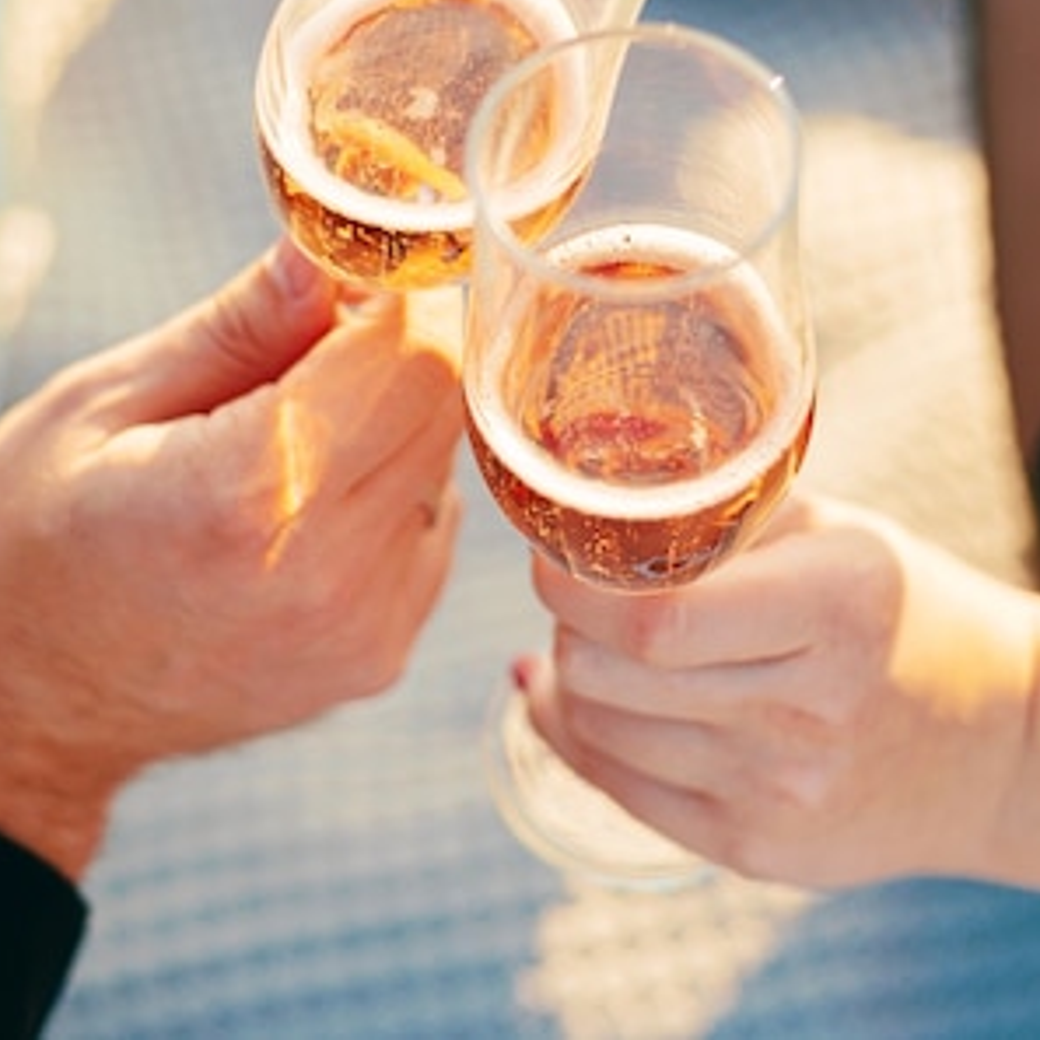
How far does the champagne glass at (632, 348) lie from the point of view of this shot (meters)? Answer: 0.592
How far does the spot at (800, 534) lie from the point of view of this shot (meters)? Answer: 0.620
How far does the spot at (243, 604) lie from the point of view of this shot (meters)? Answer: 0.608
